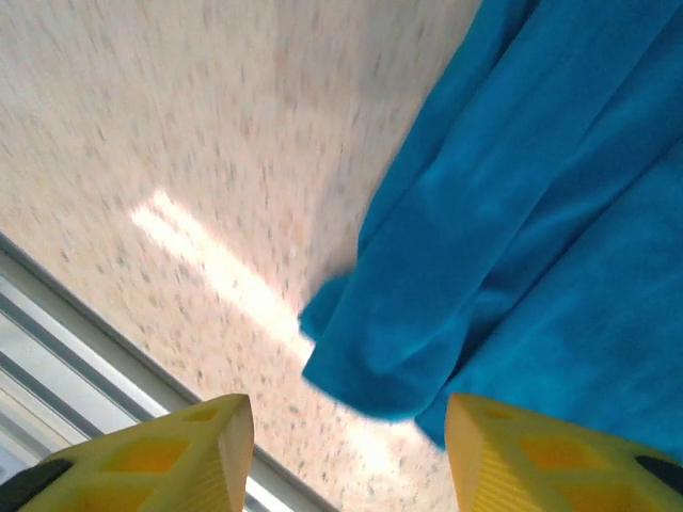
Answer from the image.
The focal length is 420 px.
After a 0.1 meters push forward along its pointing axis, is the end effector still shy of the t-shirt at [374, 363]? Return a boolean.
False
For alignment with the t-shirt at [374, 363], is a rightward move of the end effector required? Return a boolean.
True
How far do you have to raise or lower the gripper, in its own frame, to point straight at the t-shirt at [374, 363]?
0.054 meters down
